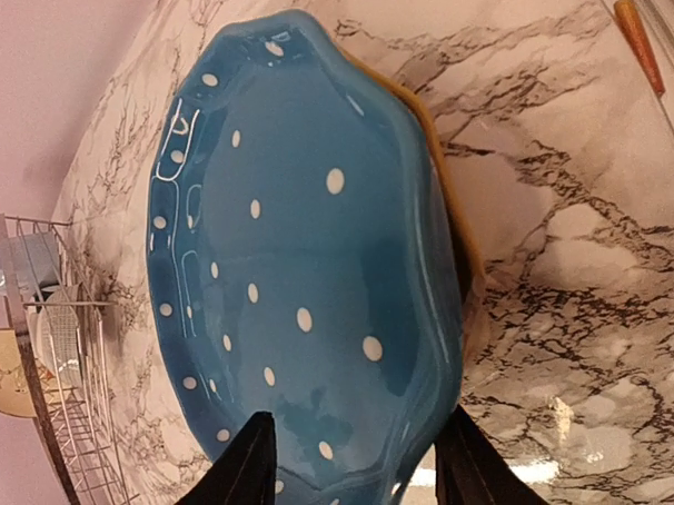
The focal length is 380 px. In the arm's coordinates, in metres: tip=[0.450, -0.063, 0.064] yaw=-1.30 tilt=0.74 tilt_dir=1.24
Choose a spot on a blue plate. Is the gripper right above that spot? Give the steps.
Blue plate: pixel (306, 305)
Spot straight below the gripper: (385, 404)
Error right in the picture: about -0.033 m
Error up in the picture: about 0.026 m
Picture right, in the arm's axes = (cos(yaw), sin(yaw)) = (cos(-1.30), sin(-1.30)) = (0.267, -0.964)
Picture up, in the arm's axes = (-sin(yaw), cos(yaw)) = (0.964, 0.267)
Move = error right * picture right + error up * picture up = -0.033 * (0.267, -0.964) + 0.026 * (0.964, 0.267) = (0.016, 0.039) m
Target = tip + move = (0.450, -0.063) + (0.016, 0.039) = (0.466, -0.024) m
Distance to move = sqrt(0.016^2 + 0.039^2) = 0.042 m
Lined up (within 0.02 m)? 0.042 >= 0.02, so no
